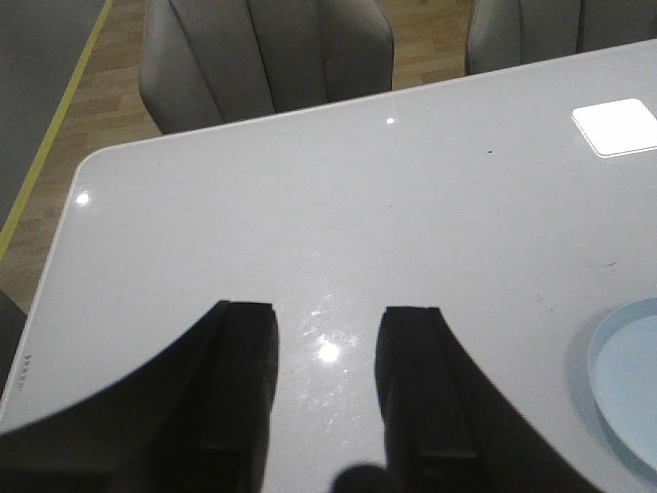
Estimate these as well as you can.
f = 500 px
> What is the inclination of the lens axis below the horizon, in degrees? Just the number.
50
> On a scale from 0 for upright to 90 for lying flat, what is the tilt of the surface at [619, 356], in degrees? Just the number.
88
